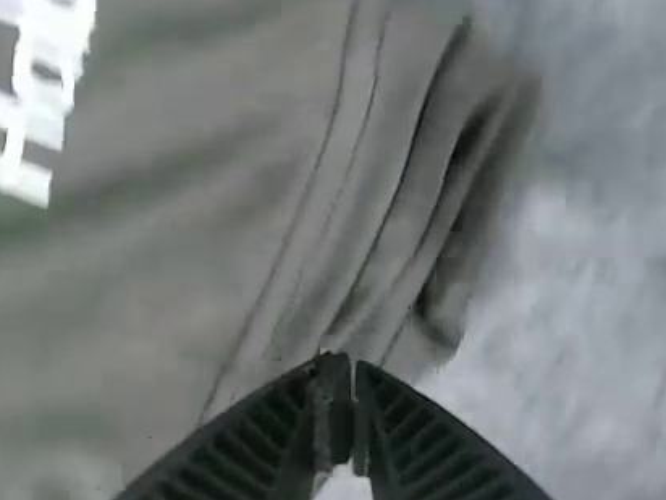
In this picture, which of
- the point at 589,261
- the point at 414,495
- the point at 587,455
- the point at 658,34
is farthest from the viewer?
the point at 587,455

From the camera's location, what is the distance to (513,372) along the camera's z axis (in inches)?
7.17

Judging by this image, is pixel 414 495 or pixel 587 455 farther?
pixel 587 455

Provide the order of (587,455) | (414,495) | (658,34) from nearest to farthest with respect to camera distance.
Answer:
1. (414,495)
2. (658,34)
3. (587,455)

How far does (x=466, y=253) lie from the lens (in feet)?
0.533

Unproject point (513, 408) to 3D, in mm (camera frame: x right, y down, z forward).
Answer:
(47, 41, 187)

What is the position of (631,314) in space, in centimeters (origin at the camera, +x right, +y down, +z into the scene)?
(7.2, 1.6, 17.2)

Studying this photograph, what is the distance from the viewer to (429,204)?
0.154 metres

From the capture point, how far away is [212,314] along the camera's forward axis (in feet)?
0.547

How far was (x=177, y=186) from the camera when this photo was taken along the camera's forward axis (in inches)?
6.07

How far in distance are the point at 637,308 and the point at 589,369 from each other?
0.80 inches

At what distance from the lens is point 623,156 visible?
156 millimetres

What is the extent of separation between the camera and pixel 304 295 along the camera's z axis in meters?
0.163

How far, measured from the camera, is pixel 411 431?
0.362ft

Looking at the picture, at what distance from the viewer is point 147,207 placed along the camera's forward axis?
15.7cm

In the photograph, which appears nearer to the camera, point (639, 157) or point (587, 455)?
point (639, 157)

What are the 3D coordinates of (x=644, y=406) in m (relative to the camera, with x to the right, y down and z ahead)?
(0.080, 0.041, 0.182)

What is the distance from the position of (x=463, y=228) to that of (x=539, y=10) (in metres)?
0.048

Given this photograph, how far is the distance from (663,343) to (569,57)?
2.97 inches

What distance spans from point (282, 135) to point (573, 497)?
0.130 metres

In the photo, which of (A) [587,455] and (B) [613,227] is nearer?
(B) [613,227]

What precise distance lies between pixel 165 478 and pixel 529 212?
101 millimetres
